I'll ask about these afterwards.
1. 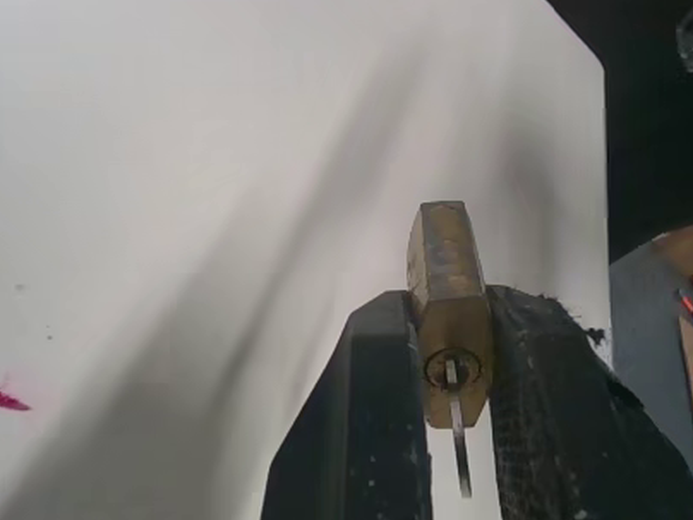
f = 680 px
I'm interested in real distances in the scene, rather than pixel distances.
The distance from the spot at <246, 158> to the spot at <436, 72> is 137mm.
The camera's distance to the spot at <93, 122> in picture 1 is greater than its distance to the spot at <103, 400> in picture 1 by 31mm.
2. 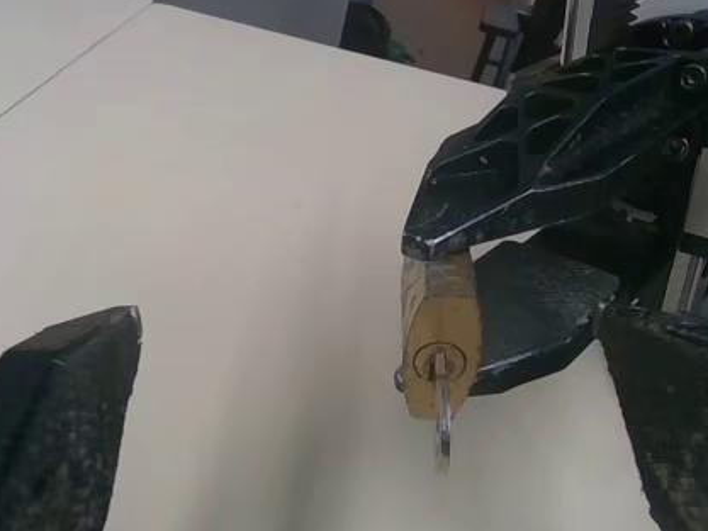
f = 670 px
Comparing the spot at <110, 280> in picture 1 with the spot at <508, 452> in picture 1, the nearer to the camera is the spot at <508, 452> in picture 1.
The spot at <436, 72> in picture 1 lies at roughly 292mm from the camera.
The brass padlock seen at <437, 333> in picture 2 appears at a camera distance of 101mm.
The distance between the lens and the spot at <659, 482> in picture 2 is 86mm.
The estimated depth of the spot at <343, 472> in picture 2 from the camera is 240mm.
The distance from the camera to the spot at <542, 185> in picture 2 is 107mm.
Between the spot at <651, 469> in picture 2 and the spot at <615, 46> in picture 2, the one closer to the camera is the spot at <651, 469> in picture 2.
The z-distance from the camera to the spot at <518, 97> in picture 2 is 126mm.
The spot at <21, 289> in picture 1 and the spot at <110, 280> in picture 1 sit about 17mm from each other.
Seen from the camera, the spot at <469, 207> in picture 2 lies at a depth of 104mm.
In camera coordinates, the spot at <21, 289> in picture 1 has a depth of 126mm.
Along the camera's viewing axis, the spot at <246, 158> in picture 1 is 185mm out.
